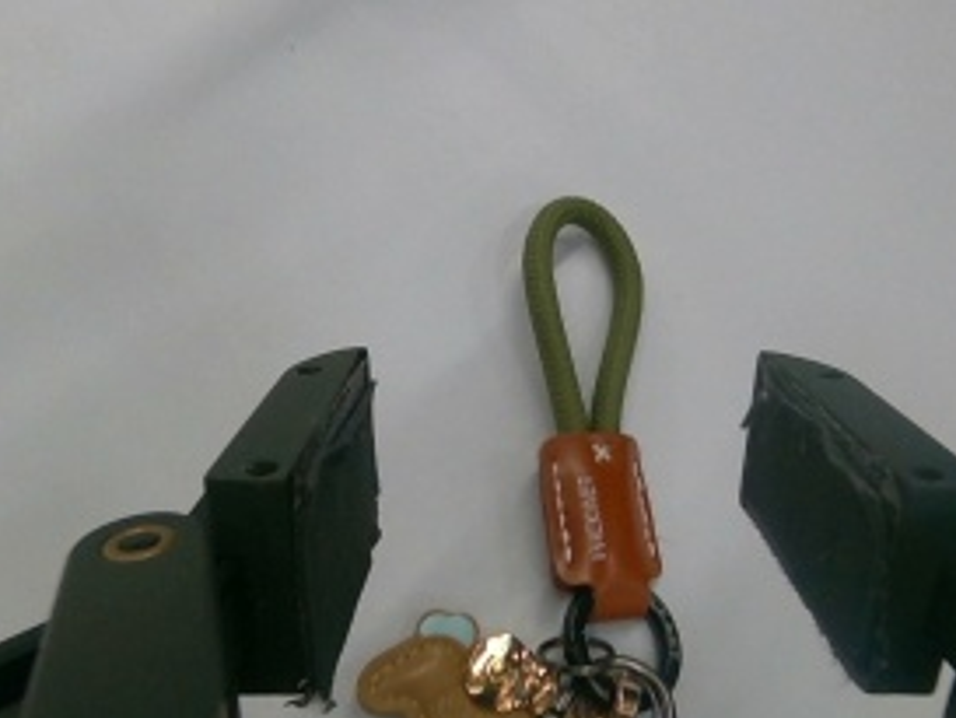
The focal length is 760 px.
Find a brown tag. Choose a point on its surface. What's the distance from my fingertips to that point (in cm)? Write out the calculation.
Where the fingertips would meet: pixel (548, 387), depth ≈ 10.8 cm
Brown tag: pixel (593, 499), depth ≈ 16.0 cm
Ahead = object depth - fingertip depth = 16.0 - 10.8 = 5.2 cm
Right of the fingertips ≈ 1.2 cm
Down from the fingertips ≈ 2.1 cm
Distance = sqrt(ahead^2 + right^2 + down^2) = sqrt(5.2^2 + 1.2^2 + 2.1^2) = 5.7 cm
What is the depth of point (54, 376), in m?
0.17
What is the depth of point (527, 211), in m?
0.20
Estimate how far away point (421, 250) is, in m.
0.19
